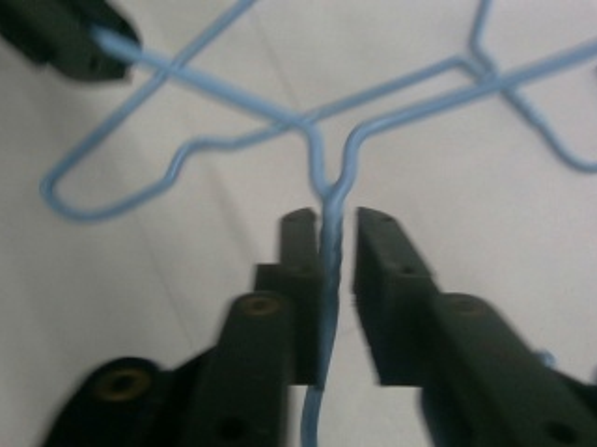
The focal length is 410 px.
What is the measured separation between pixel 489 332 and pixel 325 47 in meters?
0.180

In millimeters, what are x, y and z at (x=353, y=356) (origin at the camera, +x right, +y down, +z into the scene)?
(26, 62, 188)

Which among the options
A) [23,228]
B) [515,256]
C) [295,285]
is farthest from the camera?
[515,256]

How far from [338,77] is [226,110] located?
0.059m

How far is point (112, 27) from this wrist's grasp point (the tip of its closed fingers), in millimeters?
88

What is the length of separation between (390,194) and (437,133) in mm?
42

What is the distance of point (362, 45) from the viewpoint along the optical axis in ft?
0.688

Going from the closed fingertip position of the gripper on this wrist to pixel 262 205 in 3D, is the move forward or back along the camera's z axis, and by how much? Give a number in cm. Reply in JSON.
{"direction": "forward", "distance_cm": 8.1}

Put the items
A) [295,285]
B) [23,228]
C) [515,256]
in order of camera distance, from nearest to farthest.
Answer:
1. [295,285]
2. [23,228]
3. [515,256]

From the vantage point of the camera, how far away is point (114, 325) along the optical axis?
17.9cm

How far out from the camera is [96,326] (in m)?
0.178

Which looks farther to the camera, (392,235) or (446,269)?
(446,269)

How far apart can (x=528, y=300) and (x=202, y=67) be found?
199 mm

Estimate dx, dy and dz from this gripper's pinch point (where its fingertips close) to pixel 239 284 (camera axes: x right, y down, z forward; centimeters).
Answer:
(-3.6, 2.1, 7.4)

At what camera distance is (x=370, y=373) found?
0.188m

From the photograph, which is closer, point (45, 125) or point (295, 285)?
point (295, 285)

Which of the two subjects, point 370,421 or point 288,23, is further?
point 288,23

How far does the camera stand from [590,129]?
21.8 cm

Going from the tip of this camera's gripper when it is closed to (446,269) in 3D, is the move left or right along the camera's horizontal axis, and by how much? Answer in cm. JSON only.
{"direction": "right", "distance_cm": 6.4}

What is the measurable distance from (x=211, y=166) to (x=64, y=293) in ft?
0.283

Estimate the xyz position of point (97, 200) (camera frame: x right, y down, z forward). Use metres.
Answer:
(-0.092, -0.011, 0.185)

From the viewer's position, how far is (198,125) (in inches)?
7.67

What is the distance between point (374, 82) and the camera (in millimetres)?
207

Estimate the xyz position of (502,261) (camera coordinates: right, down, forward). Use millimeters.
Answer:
(102, 19, 202)

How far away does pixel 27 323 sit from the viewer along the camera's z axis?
175 mm

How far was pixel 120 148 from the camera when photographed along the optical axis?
189 millimetres

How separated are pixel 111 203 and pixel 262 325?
0.147 m
